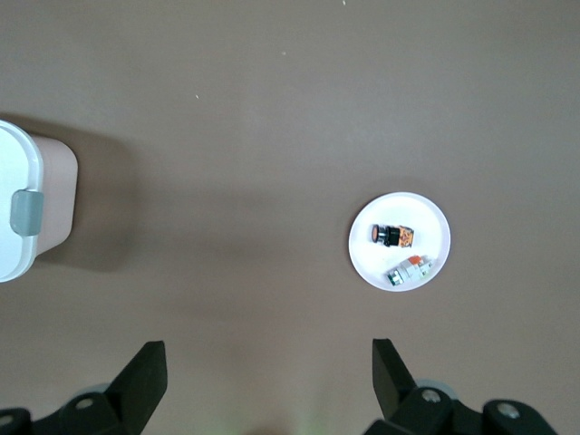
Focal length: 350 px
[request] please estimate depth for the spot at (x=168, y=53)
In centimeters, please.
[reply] It's roughly 60.0 centimeters from the lens.
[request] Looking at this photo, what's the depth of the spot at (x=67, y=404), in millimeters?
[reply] 104 millimeters or so.
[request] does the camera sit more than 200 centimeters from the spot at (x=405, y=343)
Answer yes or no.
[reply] no
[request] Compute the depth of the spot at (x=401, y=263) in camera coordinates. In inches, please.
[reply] Its depth is about 25.5 inches.
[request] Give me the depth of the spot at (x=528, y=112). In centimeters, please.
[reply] Somewhere near 60.7 centimeters.
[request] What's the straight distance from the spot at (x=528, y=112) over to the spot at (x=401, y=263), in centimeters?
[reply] Best guess: 34.3 centimeters.
